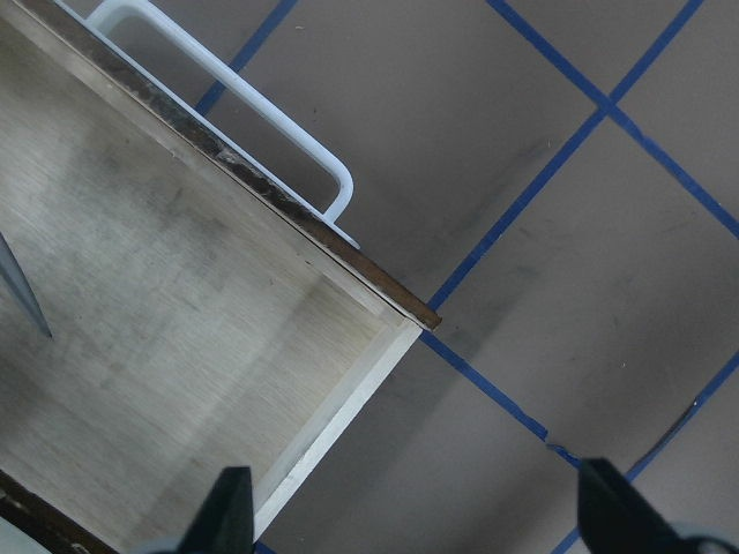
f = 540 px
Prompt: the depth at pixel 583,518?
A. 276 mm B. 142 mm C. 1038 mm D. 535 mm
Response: B.

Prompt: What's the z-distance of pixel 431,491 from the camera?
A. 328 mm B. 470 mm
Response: B.

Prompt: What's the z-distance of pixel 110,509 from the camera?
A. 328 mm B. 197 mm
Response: A.

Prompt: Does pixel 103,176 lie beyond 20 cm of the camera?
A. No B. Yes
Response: B.

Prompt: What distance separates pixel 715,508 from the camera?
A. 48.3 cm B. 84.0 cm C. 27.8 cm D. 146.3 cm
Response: A.

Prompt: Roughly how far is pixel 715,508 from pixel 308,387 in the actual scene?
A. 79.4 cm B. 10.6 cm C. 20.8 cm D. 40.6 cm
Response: D.

